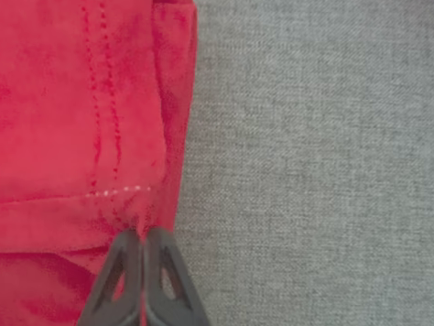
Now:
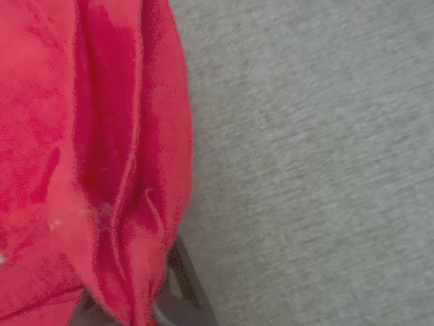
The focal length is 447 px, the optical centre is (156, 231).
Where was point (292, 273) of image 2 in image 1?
[384, 306]
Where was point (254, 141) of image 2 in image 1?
[400, 202]
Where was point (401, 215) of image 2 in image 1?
out of view
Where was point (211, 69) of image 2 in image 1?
[392, 132]
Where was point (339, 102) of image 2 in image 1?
out of view
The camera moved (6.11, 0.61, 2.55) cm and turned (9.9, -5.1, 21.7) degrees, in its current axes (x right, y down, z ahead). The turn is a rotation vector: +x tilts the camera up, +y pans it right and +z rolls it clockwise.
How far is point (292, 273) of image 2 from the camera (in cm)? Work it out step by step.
Same point in image 1: (384, 306)
Lens distortion: small
Without the rotation = (384, 306) rotated by (-9.9, 5.1, -21.7) degrees = (471, 286)
Parallax in x = 471 - 292 = 179 px
Pixels from centre = 471 - 156 = 315 px
Depth = (focal length × move right - pixels from centre × move ahead) / parallax = (447 × 6.11 - 315 × 2.55) / 179 = (2731.17 - 803.25) / 179 = 1927.92 / 179 = 10.8 cm
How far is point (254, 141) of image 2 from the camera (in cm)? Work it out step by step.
Same point in image 1: (400, 202)
Lens distortion: small
Without the rotation = (400, 202) rotated by (-9.9, 5.1, -21.7) degrees = (434, 179)
Parallax in x = 434 - 254 = 180 px
Pixels from centre = 434 - 156 = 278 px
Depth = (focal length × move right - pixels from centre × move ahead) / parallax = (447 × 6.11 - 278 × 2.55) / 180 = (2731.17 - 708.9) / 180 = 2022.27 / 180 = 11.2 cm
